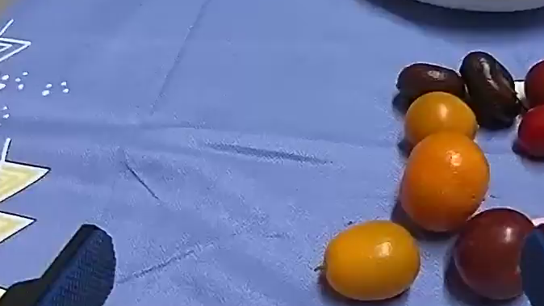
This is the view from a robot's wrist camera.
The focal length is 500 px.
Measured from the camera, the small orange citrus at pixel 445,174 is 8.4 in away.
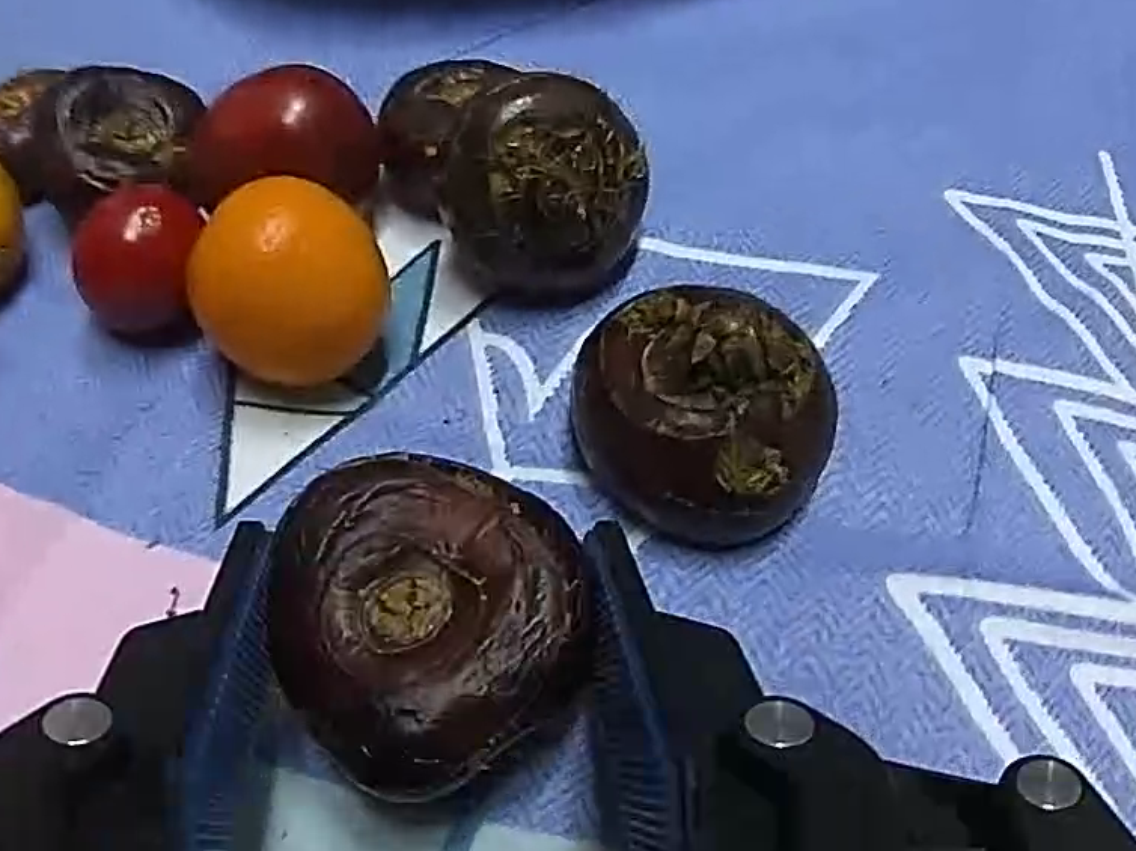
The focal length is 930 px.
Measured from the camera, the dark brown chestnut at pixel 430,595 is 4.2 in away.
